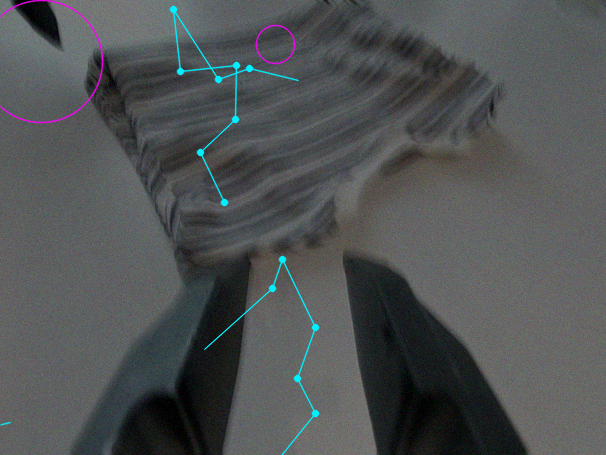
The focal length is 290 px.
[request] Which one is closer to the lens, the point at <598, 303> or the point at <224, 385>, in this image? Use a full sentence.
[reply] In the depth comparison of the point at <598, 303> and the point at <224, 385>, the closer one is the point at <224, 385>.
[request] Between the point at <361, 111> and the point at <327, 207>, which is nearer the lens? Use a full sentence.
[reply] Of the point at <361, 111> and the point at <327, 207>, the one nearer the lens is the point at <327, 207>.
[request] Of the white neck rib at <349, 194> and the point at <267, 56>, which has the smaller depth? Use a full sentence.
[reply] Comparing the white neck rib at <349, 194> with the point at <267, 56>, the nearer to the camera is the white neck rib at <349, 194>.
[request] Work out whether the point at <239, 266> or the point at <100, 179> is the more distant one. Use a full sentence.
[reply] In terms of distance to the camera, between the point at <239, 266> and the point at <100, 179> the larger belongs to the point at <100, 179>.
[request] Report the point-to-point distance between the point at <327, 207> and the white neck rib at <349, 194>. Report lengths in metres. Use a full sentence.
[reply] The distance separating the point at <327, 207> and the white neck rib at <349, 194> is roughly 0.018 m.
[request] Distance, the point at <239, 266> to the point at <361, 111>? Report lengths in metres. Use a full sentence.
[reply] The estimated distance from the point at <361, 111> to the point at <239, 266> is 0.232 m.
